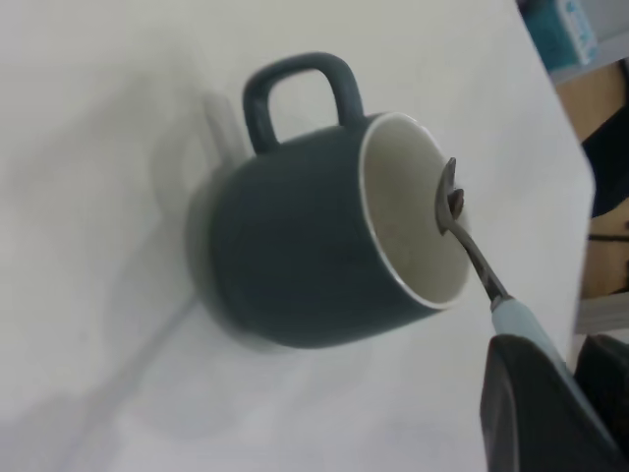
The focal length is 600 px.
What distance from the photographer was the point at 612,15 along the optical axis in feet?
4.819

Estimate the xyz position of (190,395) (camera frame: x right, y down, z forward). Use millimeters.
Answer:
(-54, 63, 250)

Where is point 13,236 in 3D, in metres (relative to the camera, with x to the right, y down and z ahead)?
(-0.108, -0.002, 0.212)

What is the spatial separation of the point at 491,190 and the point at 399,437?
0.271 meters

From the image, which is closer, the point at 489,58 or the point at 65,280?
the point at 65,280

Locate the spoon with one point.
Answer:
(471,247)

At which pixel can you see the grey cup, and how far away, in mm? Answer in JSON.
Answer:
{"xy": [306, 256], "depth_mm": 224}

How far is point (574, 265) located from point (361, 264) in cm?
50.4

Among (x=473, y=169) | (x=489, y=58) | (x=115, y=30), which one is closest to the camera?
(x=115, y=30)

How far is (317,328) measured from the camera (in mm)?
250

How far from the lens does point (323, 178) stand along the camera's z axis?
222 millimetres

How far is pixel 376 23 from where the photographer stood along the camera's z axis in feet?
1.495

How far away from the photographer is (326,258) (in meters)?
0.221

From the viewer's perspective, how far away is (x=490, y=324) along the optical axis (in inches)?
18.46

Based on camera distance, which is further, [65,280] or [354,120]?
[354,120]

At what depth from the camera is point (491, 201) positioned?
0.533m

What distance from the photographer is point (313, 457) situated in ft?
0.959

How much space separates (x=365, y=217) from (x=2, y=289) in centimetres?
12.6

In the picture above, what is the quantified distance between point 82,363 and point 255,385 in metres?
0.083
